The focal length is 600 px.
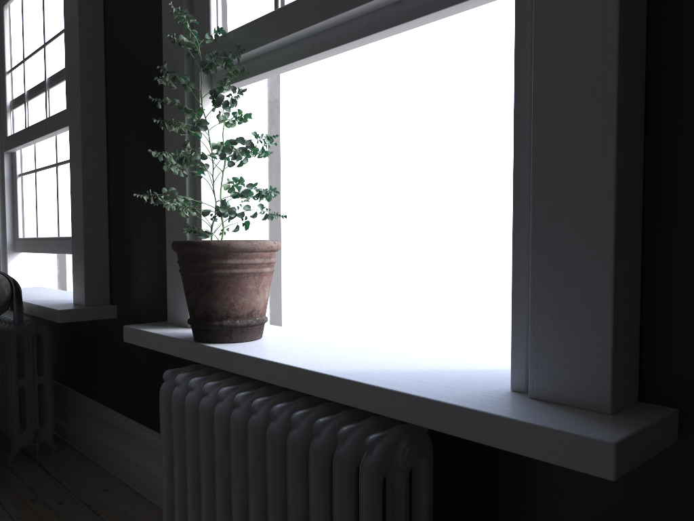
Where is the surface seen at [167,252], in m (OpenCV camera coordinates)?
(-0.74, -0.08, 2.48)

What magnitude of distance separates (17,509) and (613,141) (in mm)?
2985

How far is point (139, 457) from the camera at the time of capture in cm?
303

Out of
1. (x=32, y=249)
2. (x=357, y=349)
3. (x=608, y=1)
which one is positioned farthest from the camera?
(x=32, y=249)

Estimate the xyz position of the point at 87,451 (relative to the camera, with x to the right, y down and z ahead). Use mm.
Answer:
(-1518, 1044, 3509)

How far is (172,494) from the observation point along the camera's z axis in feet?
6.69

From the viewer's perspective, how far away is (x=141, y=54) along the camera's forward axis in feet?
9.50

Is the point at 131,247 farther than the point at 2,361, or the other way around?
the point at 2,361

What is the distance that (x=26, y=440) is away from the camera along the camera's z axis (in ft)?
11.4

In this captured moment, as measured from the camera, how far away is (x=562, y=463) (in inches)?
42.3

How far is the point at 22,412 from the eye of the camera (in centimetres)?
354

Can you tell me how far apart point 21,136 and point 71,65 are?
3.54ft

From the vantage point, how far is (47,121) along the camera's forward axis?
360 cm

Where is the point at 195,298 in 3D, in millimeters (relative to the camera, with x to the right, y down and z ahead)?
(-502, 87, 1993)

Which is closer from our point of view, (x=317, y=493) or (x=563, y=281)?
(x=563, y=281)

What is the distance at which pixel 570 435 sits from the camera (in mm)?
1061

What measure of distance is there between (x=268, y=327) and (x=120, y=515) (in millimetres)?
1205

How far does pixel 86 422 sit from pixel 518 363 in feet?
9.88

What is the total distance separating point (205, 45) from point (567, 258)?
166 cm

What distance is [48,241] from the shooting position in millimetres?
3833

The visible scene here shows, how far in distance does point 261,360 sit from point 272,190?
59 centimetres

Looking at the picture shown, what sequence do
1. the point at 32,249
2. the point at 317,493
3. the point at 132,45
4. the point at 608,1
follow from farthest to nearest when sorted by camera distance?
the point at 32,249 > the point at 132,45 > the point at 317,493 > the point at 608,1

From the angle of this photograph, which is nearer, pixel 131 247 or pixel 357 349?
pixel 357 349
